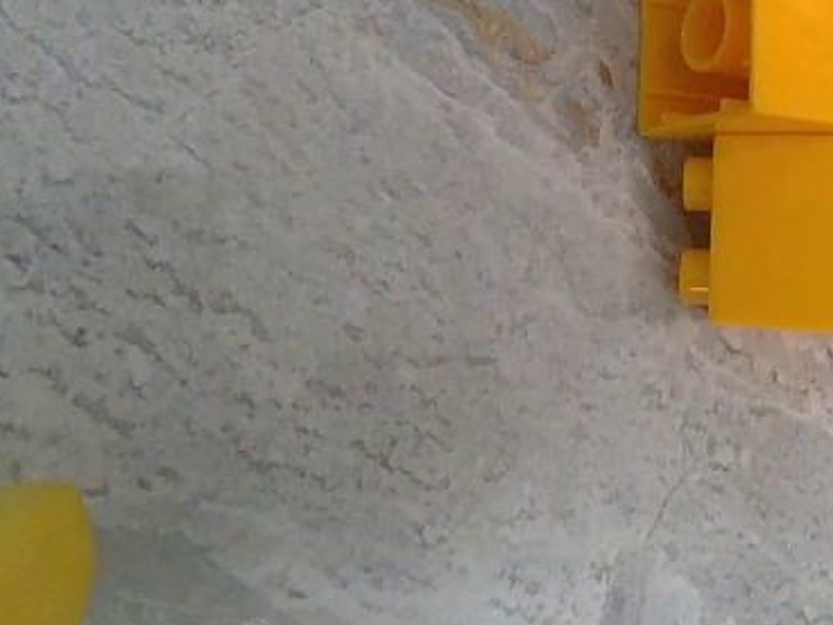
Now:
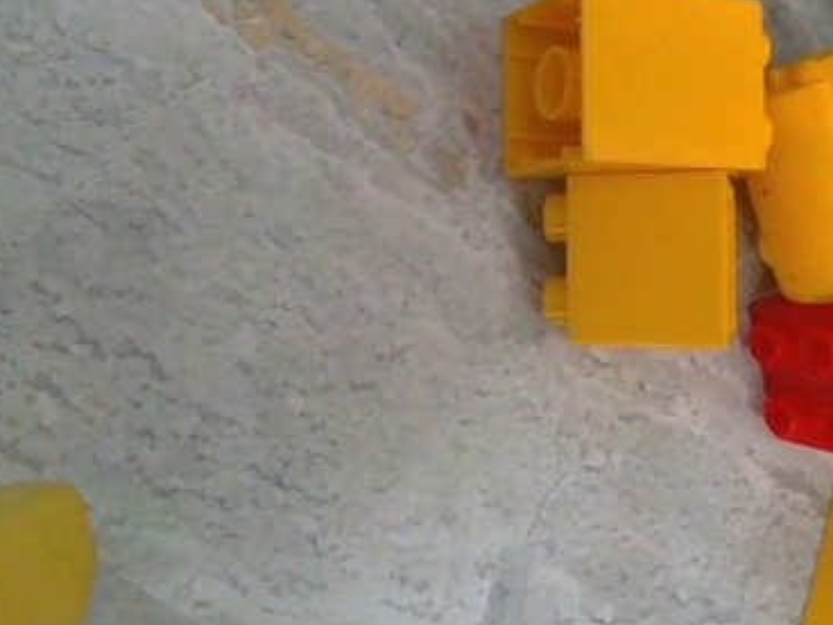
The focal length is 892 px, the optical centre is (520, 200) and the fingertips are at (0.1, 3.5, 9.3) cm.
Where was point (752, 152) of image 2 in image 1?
out of view
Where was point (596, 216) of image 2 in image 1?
[748, 182]
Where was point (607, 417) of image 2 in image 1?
[737, 410]
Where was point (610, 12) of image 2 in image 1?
out of view
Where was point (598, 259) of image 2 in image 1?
[748, 229]
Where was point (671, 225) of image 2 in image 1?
out of view
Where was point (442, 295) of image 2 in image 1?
[568, 263]
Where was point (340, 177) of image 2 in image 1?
[464, 125]
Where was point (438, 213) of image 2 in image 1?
[566, 172]
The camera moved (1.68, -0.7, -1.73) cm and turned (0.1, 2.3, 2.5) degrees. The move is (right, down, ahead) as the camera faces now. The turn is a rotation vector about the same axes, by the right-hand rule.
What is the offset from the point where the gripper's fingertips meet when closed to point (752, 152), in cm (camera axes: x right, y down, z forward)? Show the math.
Match in image 1: out of view, so can't triangulate
Estimated depth ≈ 15.9 cm
Right of the camera = (x - centre x) * depth / focal length = (752 - 520) * 15.9 / 892 = 4.1 cm
Down from the camera = (y - centre y) * depth / focal length = (152 - 200) * 15.9 / 892 = -0.9 cm
From the fingertips = (right, down, depth) - fingertips = (4.1, -0.9, 15.9) - (0.1, 3.5, 9.3) = (4.0, -4.4, 6.6) cm
Between the fingers? no
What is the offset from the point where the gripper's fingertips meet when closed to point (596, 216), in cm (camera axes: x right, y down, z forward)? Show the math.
Match in image 1: (748, 182)
Lens distortion: small
Corrected for the turn = (748, 182) rotated by (-0.1, -2.3, -2.5) degrees = (709, 175)
Parallax in x = 709 - 596 = 113 px
Pixels from centre = 709 - 520 = 189 px
Depth = (focal length * move right - pixels from centre * move ahead) / parallax = (892 * 1.68 - 189 * (-1.73)) / 113 = (1498.56 - (-326.97)) / 113 = 1825.53 / 113 = 16.2 cm
Right of the camera = (x - centre x) * depth / focal length = (596 - 520) * 16.2 / 892 = 1.4 cm
Down from the camera = (y - centre y) * depth / focal length = (216 - 200) * 16.2 / 892 = 0.3 cm
From the fingertips = (right, down, depth) - fingertips = (1.4, 0.3, 16.2) - (0.1, 3.5, 9.3) = (1.3, -3.2, 6.9) cm
Between the fingers? no
